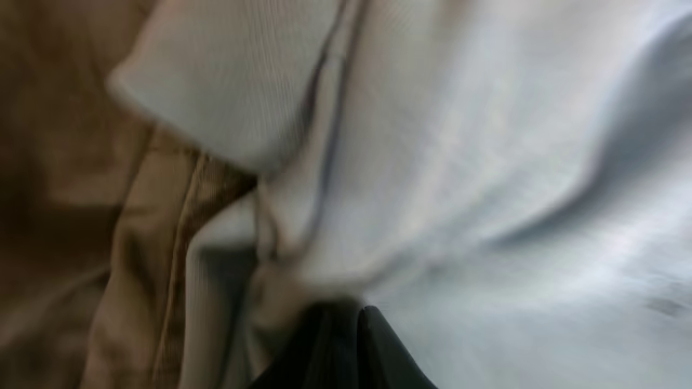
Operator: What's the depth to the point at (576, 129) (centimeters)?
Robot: about 10.3 centimeters
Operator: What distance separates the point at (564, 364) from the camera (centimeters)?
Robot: about 10.3 centimeters
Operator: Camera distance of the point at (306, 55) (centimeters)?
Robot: about 9.2 centimeters
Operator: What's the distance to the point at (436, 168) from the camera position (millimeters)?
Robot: about 96 millimeters
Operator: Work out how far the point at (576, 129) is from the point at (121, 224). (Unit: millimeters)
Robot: about 130 millimeters
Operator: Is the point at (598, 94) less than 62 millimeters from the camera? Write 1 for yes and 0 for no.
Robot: 0
